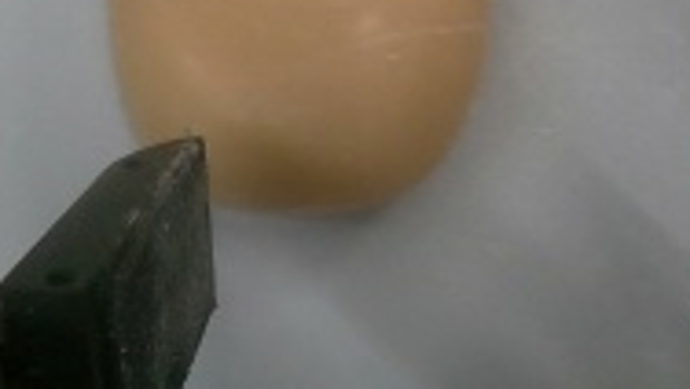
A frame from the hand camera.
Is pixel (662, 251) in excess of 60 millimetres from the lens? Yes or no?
Yes.
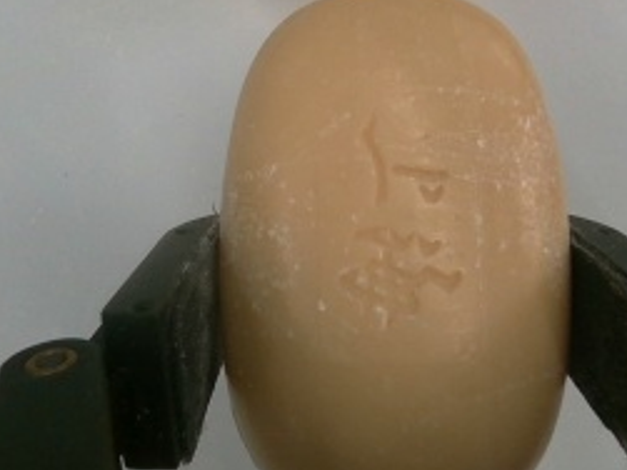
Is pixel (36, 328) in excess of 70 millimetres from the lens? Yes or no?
Yes.
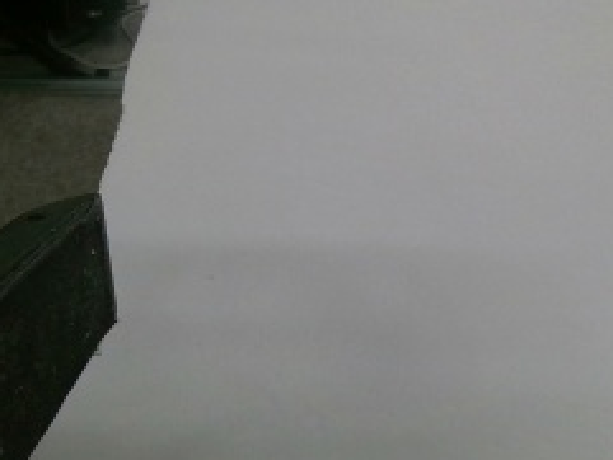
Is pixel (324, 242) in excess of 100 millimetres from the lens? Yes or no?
Yes.
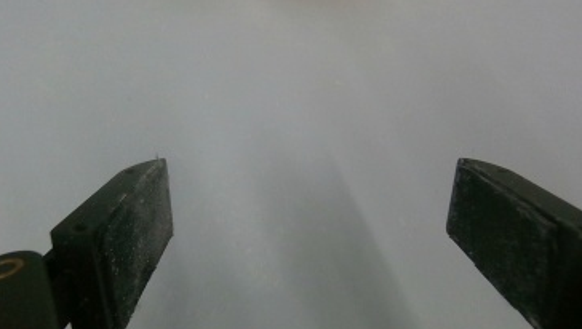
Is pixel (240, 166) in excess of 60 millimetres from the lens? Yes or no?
Yes.
